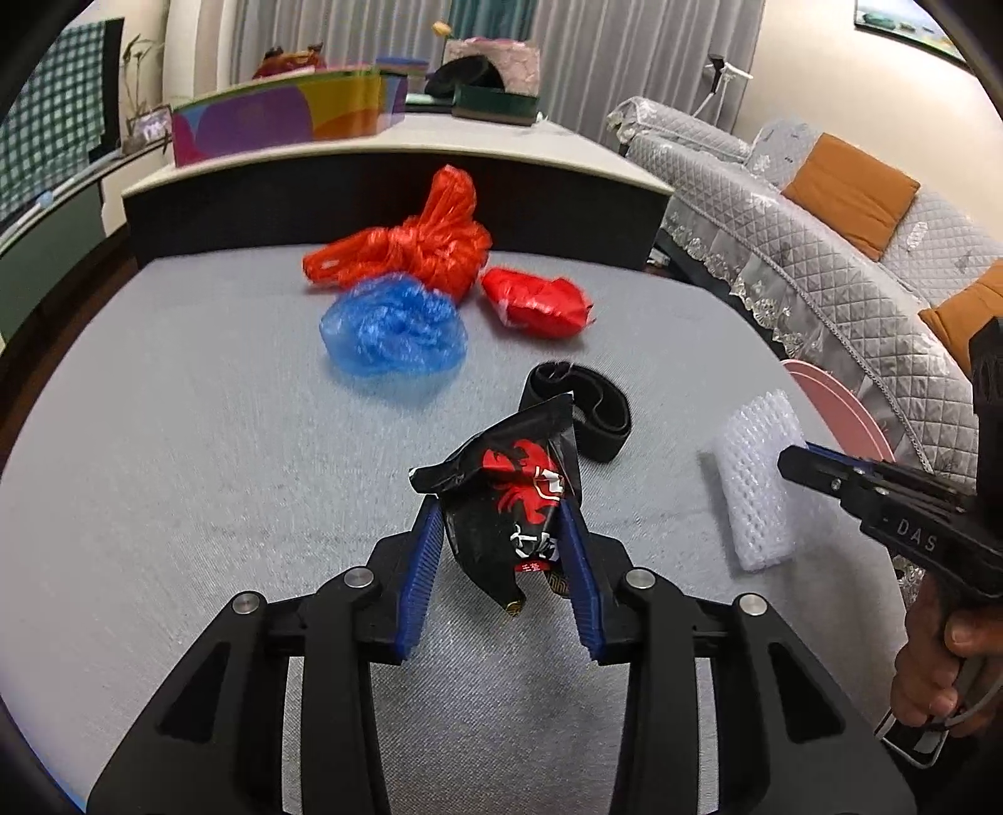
- Sanity check: how long is the red bag seen at 541,306 really?
a. 36 mm
b. 71 mm
c. 137 mm
d. 19 mm
- b.
- Estimate how far from the lens the blue plastic bag seen at 388,323 is.
a. 218 mm
b. 127 mm
- a.
